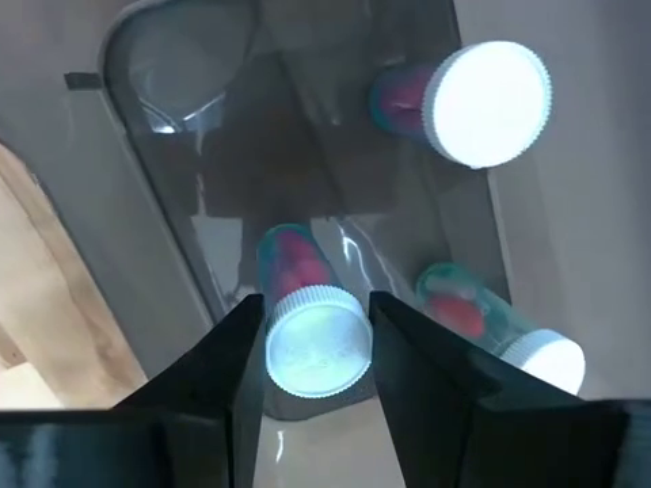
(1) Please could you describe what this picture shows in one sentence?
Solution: A black gripper reaches toward one of three small translucent bottles with white lids and red contents, on and around a dark, shiny tray.
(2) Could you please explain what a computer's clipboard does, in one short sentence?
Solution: It temporarily holds copied or cut content so it can be pasted elsewhere.
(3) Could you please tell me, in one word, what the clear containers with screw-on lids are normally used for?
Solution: Storage
(4) Please estimate how far the bottle at (311, 332) lies from the point at (488, 115).
Solution: Around 2.4 in.
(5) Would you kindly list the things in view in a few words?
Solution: Capped bottles, red contents, dark tray, black gripper, wooden surface
